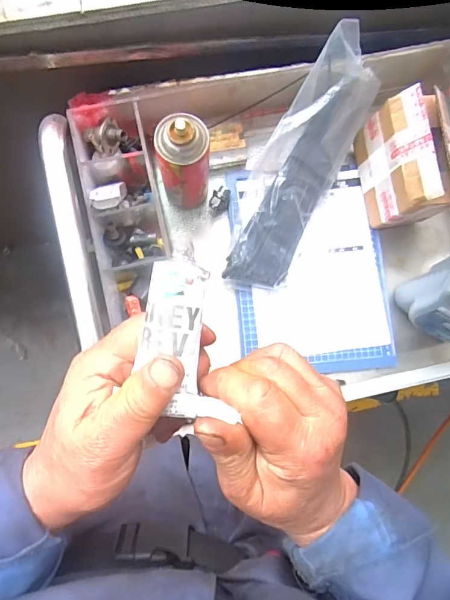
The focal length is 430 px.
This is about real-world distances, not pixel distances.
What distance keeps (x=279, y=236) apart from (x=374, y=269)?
0.16m

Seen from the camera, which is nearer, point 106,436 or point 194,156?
point 106,436

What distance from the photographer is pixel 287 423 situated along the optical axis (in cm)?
22.1

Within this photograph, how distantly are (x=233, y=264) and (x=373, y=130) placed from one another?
0.27 m

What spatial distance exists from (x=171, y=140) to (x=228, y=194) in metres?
0.17

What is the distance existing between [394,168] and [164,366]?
48.2cm

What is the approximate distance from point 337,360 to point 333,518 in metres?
0.38

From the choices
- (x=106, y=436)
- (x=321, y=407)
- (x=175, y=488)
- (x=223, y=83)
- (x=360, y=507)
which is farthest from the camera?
(x=223, y=83)

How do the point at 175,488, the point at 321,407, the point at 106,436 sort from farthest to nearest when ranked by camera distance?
1. the point at 175,488
2. the point at 321,407
3. the point at 106,436

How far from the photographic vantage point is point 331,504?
0.846ft

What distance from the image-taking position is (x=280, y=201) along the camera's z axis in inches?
23.83

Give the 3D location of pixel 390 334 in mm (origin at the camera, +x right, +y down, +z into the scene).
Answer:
(245, 51, 643)

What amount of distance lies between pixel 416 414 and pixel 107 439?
4.493 feet

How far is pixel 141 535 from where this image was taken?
31.6cm

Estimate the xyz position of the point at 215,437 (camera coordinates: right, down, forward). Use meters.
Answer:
(-0.005, 0.066, 0.210)

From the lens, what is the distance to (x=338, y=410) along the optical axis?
0.24 metres

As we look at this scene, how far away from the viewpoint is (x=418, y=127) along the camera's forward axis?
536 millimetres

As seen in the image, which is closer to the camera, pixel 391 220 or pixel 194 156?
pixel 194 156

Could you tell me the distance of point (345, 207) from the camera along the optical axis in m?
0.66

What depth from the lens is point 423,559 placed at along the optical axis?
259 mm

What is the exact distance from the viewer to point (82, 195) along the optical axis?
1.743 ft

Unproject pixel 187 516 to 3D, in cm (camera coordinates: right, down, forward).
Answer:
(-2.9, 17.2, 34.5)

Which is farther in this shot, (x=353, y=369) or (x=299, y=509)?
(x=353, y=369)
